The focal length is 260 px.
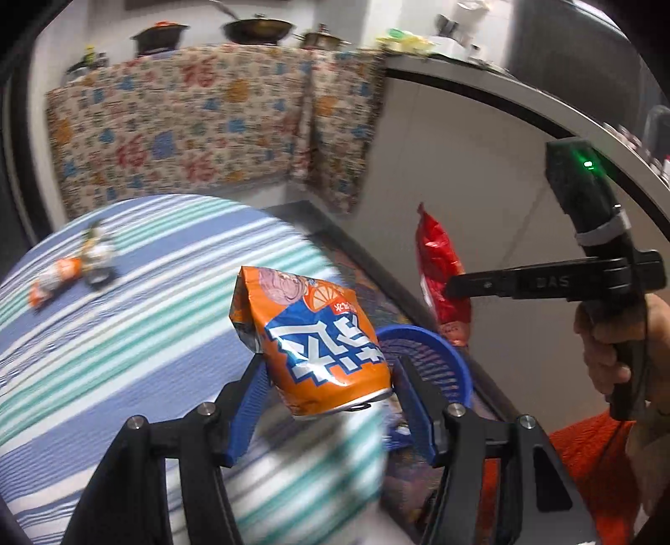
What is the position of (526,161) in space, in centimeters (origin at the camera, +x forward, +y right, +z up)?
(38.7, 42.6, 27.1)

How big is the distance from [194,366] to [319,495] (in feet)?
0.537

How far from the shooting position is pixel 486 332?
1.998ft

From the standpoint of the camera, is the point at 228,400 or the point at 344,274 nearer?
the point at 228,400

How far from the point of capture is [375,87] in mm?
616

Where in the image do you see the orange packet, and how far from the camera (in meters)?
(308,336), 0.114 meters

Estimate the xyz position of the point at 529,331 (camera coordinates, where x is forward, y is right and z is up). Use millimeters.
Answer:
(485, 488, -111)

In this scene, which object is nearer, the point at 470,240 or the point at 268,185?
the point at 470,240

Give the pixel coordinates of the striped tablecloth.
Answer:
(126,319)

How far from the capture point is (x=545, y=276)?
94mm

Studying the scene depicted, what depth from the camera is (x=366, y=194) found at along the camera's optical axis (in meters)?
0.904

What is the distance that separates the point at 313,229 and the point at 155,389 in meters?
1.062

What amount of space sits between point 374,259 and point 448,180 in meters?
0.450

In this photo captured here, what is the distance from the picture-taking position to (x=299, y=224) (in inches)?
47.10

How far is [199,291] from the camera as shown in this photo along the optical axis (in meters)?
0.282

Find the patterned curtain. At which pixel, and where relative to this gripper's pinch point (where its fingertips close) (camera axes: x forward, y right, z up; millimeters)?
(189, 125), offset (518, -486, 583)

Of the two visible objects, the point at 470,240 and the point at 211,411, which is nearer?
the point at 211,411

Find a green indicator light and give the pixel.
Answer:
[588, 164]

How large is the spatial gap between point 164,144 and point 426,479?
4.356ft

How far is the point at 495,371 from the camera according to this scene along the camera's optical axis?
59.8cm

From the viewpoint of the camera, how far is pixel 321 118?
2.596 feet
